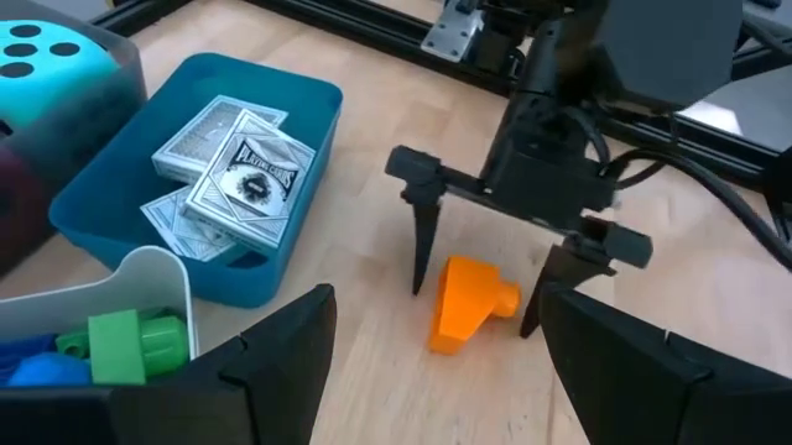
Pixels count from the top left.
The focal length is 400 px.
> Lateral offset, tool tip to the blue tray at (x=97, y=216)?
It's 19.7 cm left.
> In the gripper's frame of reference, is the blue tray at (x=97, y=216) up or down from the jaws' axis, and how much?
It's 2.2 cm down.
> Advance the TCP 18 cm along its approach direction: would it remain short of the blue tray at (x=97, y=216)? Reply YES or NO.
NO
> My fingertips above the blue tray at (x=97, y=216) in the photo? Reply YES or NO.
NO.
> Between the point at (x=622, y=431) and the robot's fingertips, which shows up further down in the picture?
The point at (x=622, y=431) is further down in the picture.
